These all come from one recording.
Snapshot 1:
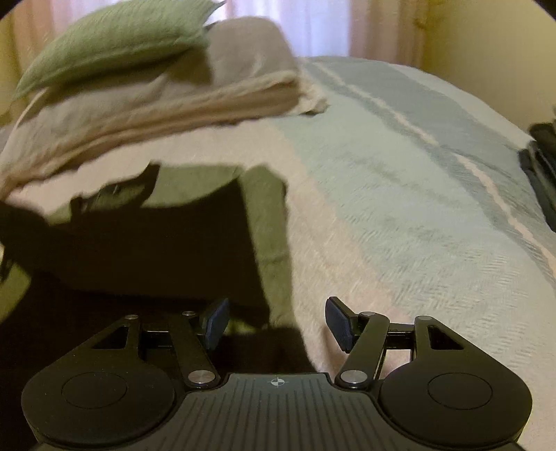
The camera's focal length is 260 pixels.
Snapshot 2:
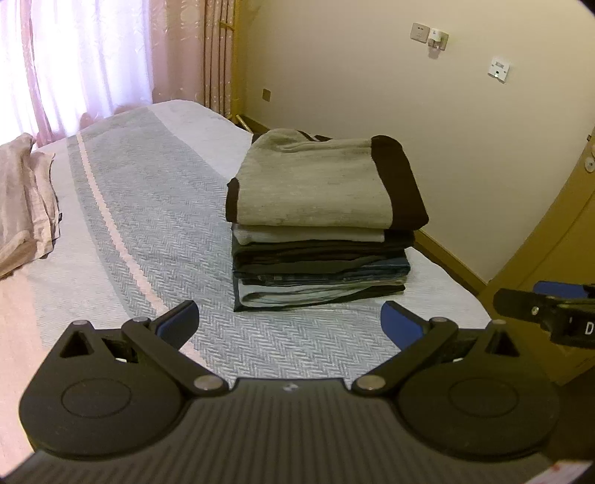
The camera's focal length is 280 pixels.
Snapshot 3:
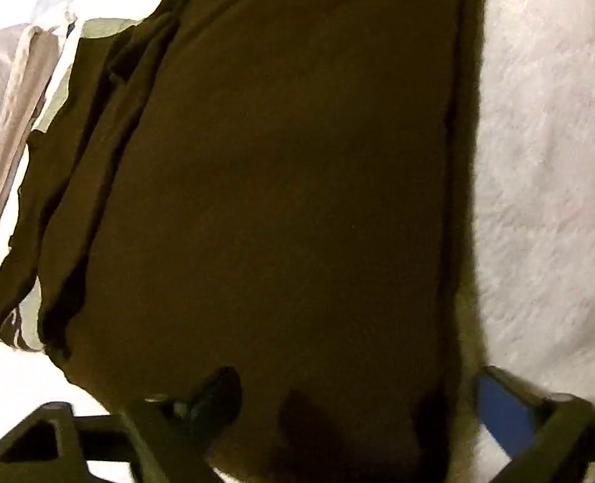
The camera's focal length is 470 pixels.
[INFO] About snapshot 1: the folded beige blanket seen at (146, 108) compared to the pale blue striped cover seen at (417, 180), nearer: pale blue striped cover
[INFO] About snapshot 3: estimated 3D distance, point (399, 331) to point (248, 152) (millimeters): 118
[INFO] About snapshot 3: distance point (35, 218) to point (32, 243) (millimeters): 25
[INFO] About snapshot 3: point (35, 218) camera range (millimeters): 422
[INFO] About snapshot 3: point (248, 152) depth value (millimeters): 227
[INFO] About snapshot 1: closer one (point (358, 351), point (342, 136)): point (358, 351)
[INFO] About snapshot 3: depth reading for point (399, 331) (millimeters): 158
